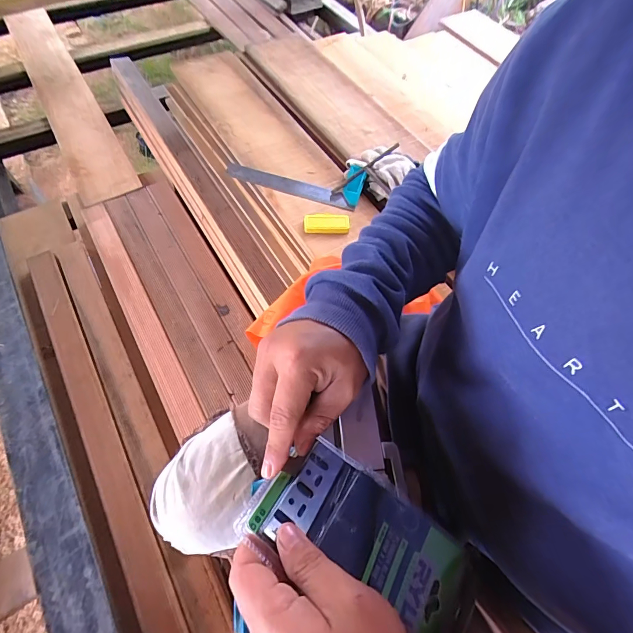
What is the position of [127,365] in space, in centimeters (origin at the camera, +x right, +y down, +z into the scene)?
(-47.0, 12.1, 91.3)

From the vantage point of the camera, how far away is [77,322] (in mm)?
993

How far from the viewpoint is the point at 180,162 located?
1.127 metres

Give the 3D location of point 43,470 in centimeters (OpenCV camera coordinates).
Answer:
(-55.1, 31.1, 74.1)

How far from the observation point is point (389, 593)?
9.95 inches

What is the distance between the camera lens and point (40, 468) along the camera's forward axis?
2.439 ft

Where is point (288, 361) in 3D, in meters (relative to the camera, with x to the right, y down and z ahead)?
(-0.019, 0.030, 0.247)

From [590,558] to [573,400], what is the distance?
0.357 ft

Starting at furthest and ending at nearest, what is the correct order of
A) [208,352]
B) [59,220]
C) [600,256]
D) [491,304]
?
[59,220] > [208,352] > [491,304] > [600,256]

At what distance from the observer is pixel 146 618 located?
2.226ft

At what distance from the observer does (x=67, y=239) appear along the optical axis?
115.7 cm

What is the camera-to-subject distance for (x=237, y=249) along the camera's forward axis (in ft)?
3.098

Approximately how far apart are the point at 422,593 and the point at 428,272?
26.1 cm

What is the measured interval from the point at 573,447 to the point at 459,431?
0.290ft

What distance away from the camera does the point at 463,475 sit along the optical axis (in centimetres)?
30.9

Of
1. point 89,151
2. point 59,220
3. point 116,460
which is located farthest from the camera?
point 89,151

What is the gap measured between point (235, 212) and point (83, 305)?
0.497 meters

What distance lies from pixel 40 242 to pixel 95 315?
0.383m

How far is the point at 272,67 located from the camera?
110.3cm

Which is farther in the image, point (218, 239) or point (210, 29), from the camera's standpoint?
point (210, 29)

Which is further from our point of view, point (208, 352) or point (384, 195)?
point (208, 352)

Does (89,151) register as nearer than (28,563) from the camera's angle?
No

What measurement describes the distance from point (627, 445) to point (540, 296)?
94mm
